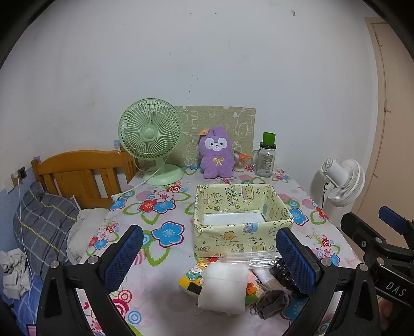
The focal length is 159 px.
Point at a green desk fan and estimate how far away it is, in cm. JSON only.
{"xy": [151, 139], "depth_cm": 46.7}
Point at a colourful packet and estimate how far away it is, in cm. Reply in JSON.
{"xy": [193, 278], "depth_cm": 24.5}
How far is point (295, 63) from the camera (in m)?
0.54
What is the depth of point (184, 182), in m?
0.62
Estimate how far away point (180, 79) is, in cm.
57.4
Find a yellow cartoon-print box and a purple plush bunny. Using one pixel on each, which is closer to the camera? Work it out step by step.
Yellow cartoon-print box: at (241, 239), depth ≈ 28.0 cm
Purple plush bunny: at (216, 156), depth ≈ 62.1 cm
Depths: 28.0 < 62.1
Closer to the camera: yellow cartoon-print box
